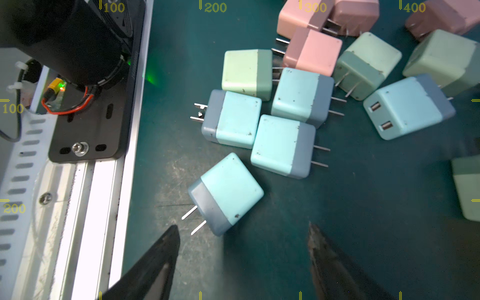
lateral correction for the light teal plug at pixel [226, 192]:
left
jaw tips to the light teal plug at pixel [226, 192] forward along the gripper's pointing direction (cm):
3.9
